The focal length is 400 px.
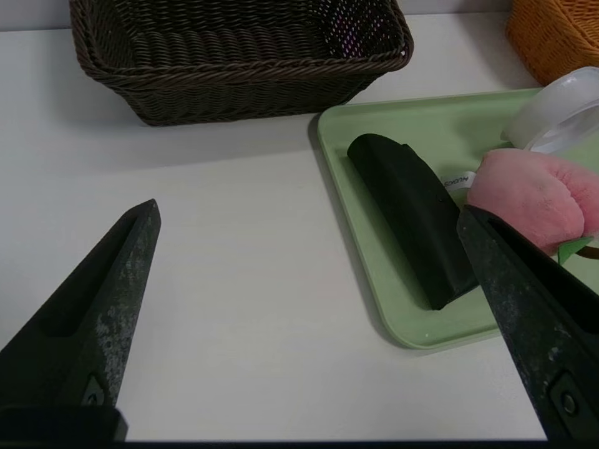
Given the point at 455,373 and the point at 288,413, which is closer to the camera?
the point at 288,413

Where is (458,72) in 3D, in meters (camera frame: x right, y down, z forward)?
(0.205, -0.196, 0.531)

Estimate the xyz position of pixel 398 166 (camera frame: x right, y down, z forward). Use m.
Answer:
(0.093, -0.055, 0.388)

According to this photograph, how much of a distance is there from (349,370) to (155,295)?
0.564 ft

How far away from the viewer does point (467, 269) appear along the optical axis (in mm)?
349

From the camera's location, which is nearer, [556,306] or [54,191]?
[556,306]

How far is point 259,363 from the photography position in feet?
1.047

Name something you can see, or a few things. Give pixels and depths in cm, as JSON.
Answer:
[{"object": "black folded pouch", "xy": [414, 212], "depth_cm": 36.6}]

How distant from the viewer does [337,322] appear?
13.68 inches

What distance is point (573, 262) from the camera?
418 mm

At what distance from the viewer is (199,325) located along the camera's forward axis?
0.325m

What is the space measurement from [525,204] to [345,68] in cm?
19.0

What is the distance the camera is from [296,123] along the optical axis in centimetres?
44.6

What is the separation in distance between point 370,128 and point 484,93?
162 millimetres

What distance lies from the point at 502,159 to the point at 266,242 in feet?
0.749

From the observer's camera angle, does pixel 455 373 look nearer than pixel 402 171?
Yes

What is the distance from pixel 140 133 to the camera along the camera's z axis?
404 millimetres

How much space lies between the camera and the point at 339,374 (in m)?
0.327
